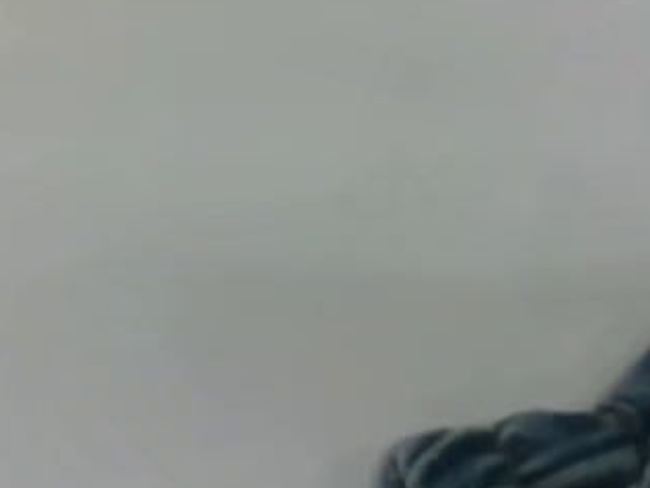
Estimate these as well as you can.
- How far is the point at [356, 93] from where the picture was taken in mm?
= 270
- what's the real distance the point at [350, 379] to the point at [492, 274]
(in mm)
= 36
- Could you work out the distance between the point at [258, 429] and the point at [648, 23] in mm?
= 122
